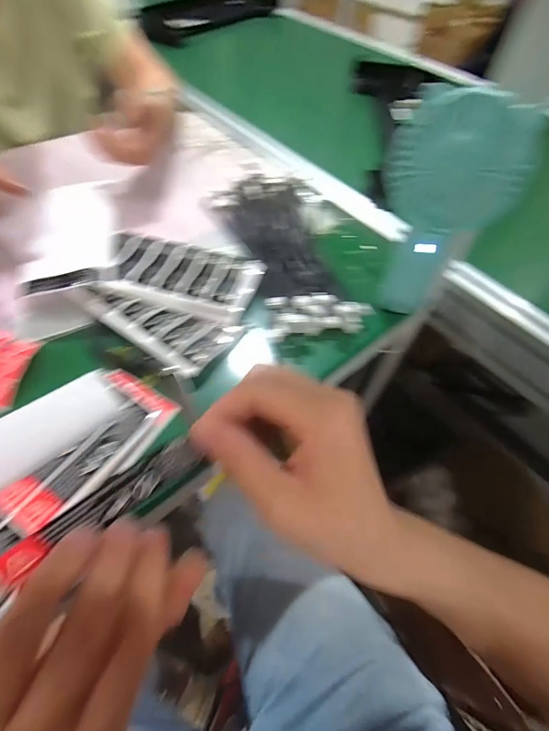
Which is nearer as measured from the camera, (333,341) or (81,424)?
(81,424)

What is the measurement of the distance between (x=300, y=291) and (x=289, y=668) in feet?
1.352

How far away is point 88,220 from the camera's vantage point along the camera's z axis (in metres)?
0.430

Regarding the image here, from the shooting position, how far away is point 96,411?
1.000 ft

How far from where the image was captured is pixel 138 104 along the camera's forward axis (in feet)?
1.402

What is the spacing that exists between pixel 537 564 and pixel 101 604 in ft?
2.901

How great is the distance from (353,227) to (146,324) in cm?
30.6

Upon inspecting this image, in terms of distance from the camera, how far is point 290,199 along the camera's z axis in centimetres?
49.4

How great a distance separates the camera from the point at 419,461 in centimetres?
102.3

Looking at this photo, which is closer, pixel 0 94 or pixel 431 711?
pixel 431 711

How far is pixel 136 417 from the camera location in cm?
31.3

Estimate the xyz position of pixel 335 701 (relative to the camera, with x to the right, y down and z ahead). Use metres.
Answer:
(0.062, 0.340, 0.362)

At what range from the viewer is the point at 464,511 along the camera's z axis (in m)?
0.873

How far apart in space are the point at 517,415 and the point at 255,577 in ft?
3.539

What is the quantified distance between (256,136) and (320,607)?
0.737 m

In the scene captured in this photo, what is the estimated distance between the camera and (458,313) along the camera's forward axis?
0.470m

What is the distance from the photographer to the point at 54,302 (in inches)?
14.80

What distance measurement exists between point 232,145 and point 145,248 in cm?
31.4

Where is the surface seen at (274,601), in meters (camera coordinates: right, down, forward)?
(0.000, 0.284, 0.432)

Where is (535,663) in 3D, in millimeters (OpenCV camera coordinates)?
(150, 171, 206)

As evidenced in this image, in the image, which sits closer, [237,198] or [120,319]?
[120,319]

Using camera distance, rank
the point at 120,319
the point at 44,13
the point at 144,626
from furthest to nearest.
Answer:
1. the point at 44,13
2. the point at 120,319
3. the point at 144,626

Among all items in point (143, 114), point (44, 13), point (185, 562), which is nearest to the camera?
point (185, 562)
